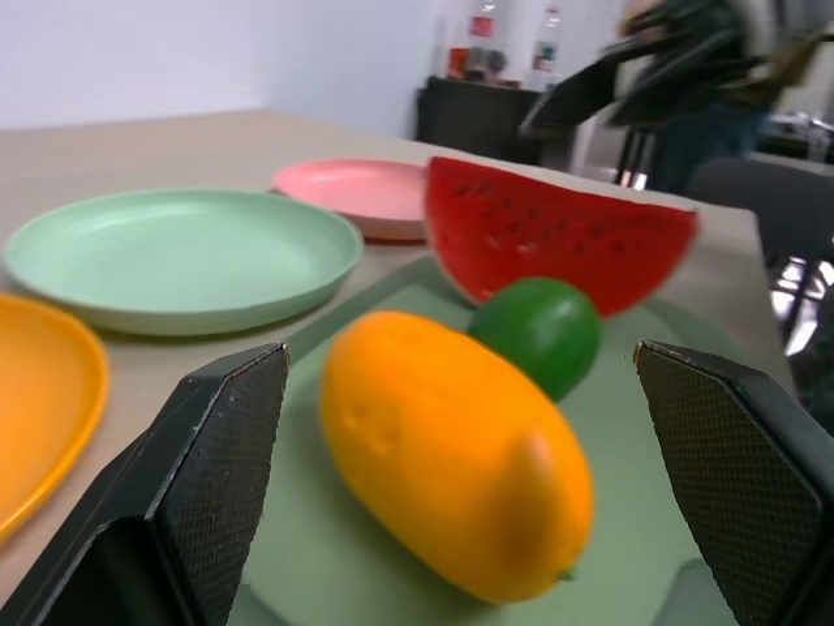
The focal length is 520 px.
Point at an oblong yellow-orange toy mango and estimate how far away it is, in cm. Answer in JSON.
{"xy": [452, 449], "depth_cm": 12.4}
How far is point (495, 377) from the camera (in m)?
0.14
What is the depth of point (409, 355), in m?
0.15
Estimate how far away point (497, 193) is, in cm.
28.2
